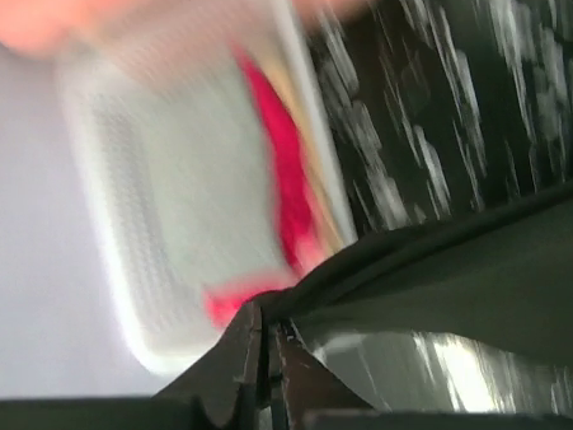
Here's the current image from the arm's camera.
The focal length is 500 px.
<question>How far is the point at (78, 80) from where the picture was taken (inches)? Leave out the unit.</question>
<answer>21.0</answer>
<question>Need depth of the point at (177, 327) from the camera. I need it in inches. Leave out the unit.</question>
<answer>20.1</answer>
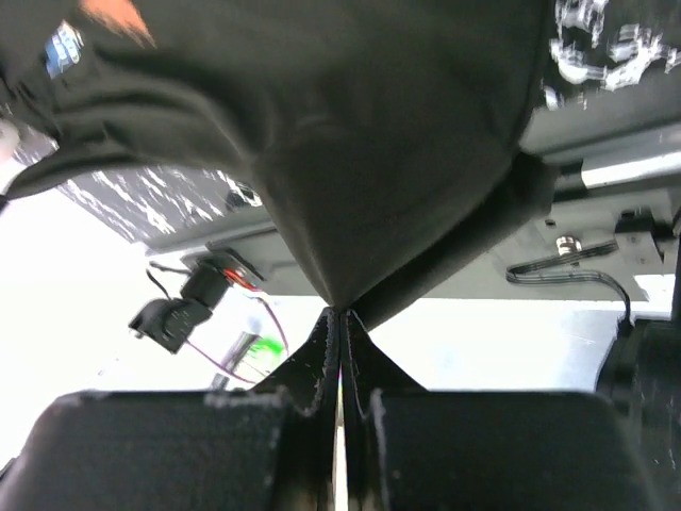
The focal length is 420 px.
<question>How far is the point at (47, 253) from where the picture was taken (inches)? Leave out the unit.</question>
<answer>29.8</answer>
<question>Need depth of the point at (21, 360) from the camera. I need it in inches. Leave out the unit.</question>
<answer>28.9</answer>
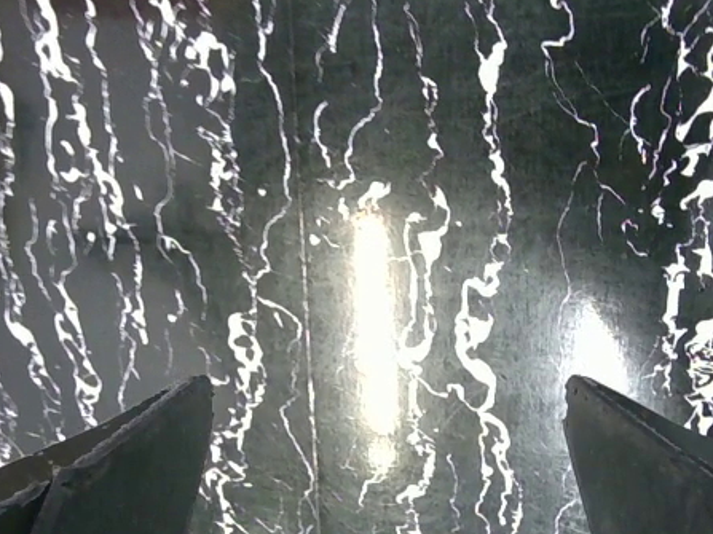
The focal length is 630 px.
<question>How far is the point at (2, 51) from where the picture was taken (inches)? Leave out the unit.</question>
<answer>19.3</answer>
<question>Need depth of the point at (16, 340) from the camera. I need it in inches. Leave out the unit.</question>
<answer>21.4</answer>
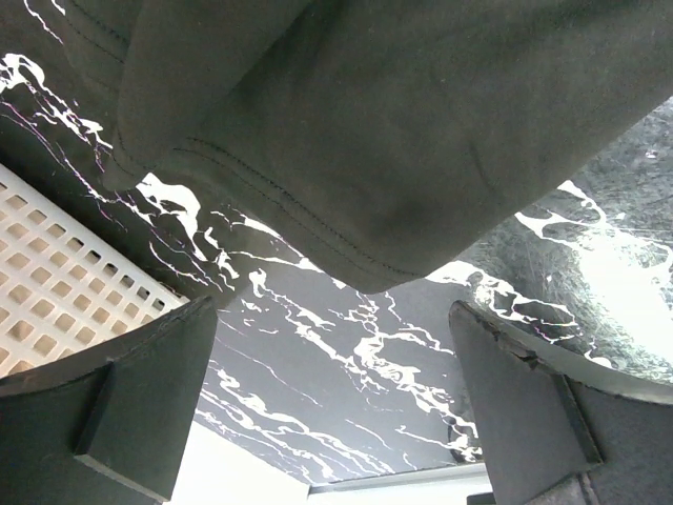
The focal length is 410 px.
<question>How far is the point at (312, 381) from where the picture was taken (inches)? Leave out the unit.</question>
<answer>11.5</answer>
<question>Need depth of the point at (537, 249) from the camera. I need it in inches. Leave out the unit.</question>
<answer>6.8</answer>
